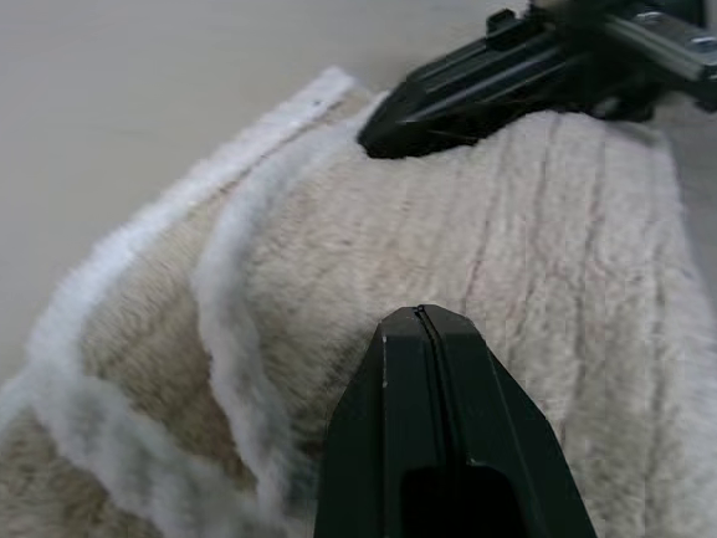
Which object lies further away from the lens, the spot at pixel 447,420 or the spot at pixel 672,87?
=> Of the spot at pixel 447,420 and the spot at pixel 672,87, the one farther from the camera is the spot at pixel 672,87.
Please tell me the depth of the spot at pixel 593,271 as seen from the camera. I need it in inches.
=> The spot at pixel 593,271 is at a depth of 4.0 inches.
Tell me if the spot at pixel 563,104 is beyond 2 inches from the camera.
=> yes
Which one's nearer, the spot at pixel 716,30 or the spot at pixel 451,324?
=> For the spot at pixel 716,30 versus the spot at pixel 451,324, closer to the camera is the spot at pixel 451,324.
